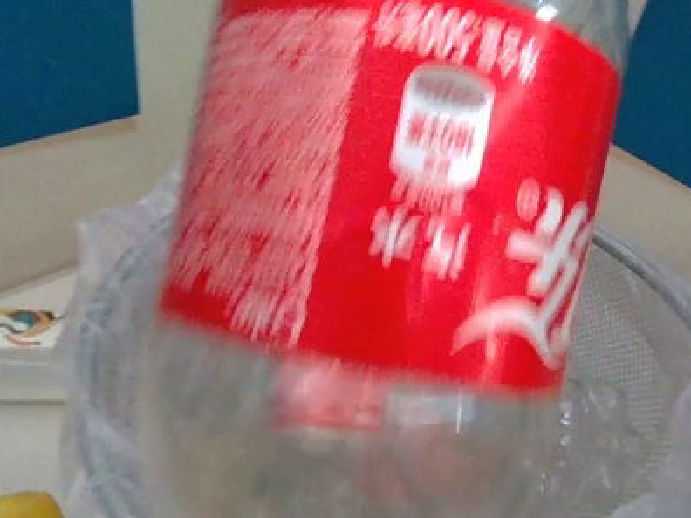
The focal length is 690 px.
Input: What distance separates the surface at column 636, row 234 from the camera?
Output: It's about 30.2 inches away.
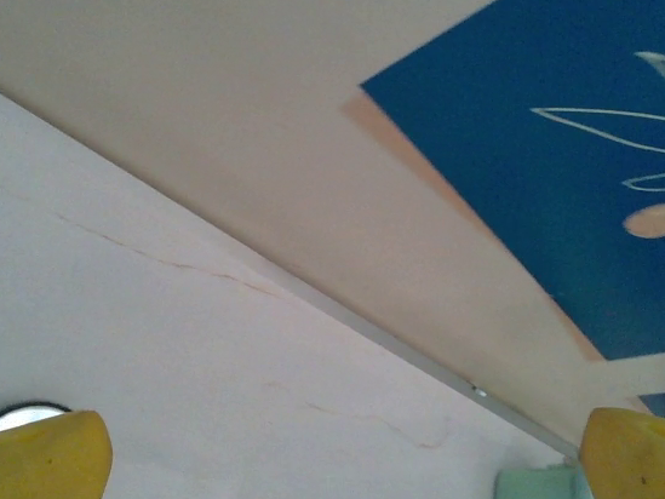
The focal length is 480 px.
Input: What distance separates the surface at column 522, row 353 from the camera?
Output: It's about 18.6 inches away.
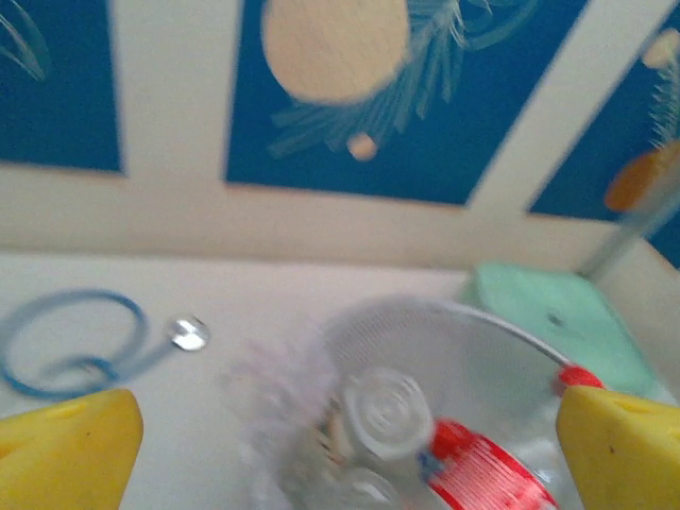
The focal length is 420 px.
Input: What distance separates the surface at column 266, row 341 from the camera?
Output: It's about 22.9 inches away.
